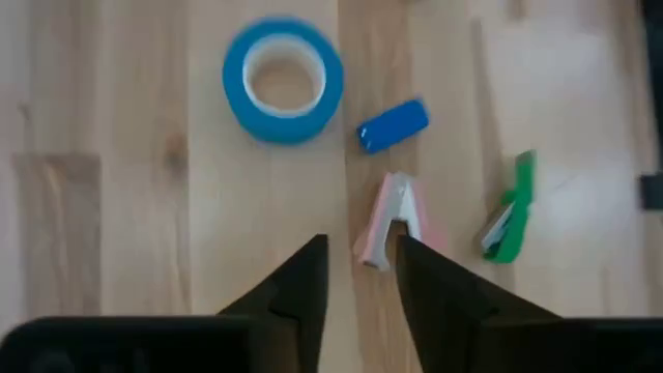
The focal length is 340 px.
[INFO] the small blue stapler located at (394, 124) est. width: 0.02 m
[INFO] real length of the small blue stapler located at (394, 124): 0.04 m
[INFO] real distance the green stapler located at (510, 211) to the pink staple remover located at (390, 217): 0.08 m
